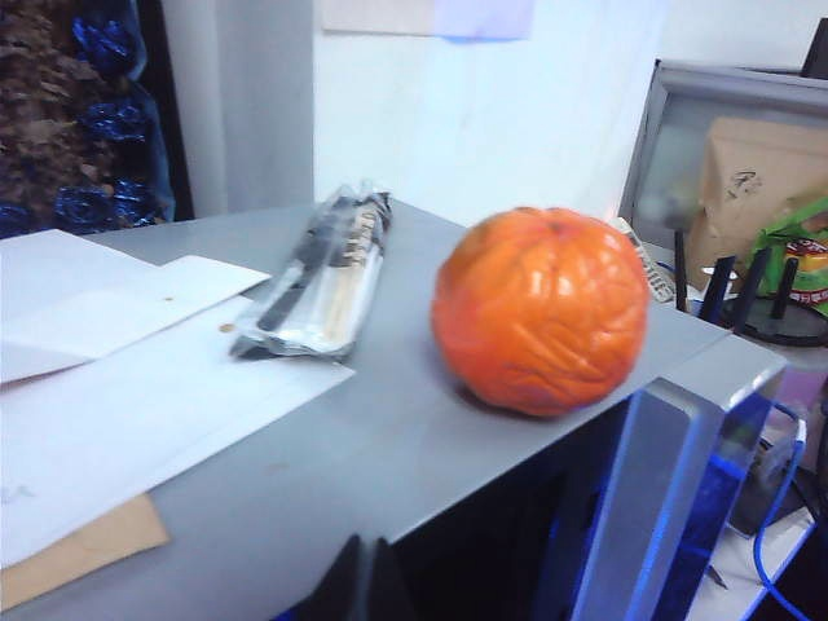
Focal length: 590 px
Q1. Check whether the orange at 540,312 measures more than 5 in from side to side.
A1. No

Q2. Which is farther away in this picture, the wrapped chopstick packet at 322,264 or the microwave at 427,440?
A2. Probably the wrapped chopstick packet.

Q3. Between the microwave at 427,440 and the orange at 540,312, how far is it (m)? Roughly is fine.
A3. Approximately 0.06 m.

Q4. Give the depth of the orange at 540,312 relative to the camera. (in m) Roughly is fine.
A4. Estimated at 0.18 m.

